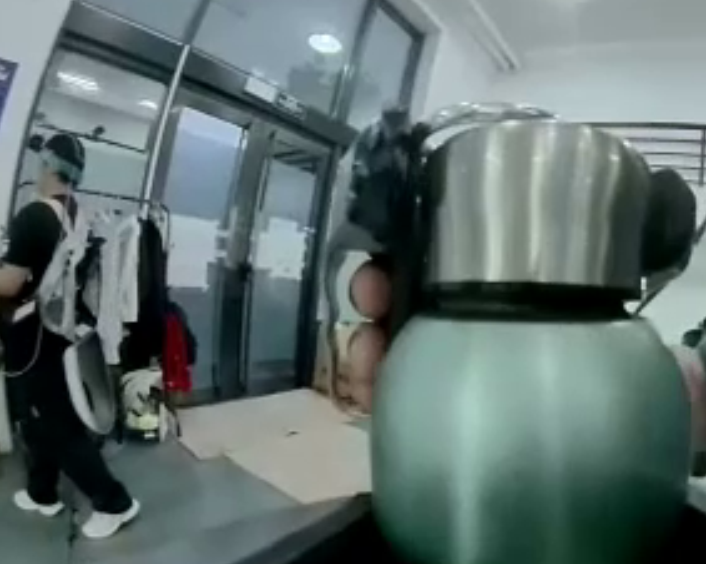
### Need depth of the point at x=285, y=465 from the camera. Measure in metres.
About 2.40 m

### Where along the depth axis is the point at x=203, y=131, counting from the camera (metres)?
About 3.21 m

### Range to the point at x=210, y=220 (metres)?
About 3.36 m

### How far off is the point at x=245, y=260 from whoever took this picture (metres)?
About 3.60 m

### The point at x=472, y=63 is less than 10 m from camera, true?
Yep

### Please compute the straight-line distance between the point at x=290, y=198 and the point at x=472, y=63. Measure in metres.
About 3.48 m

